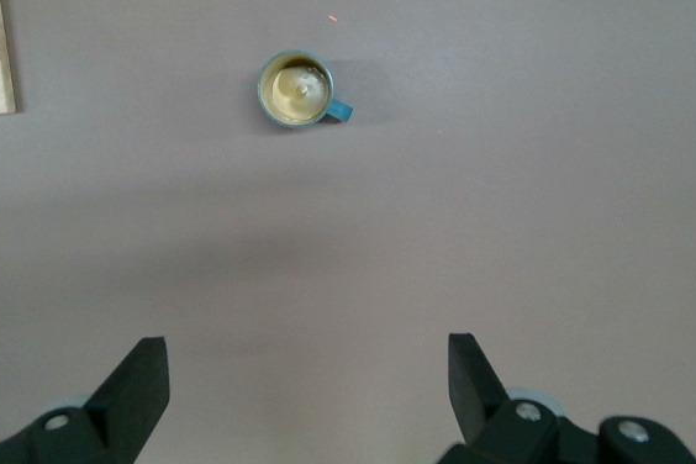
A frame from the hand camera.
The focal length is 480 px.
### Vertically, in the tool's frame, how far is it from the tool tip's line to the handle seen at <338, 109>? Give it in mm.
up: 84 mm

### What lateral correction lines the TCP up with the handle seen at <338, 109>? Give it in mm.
right: 13 mm

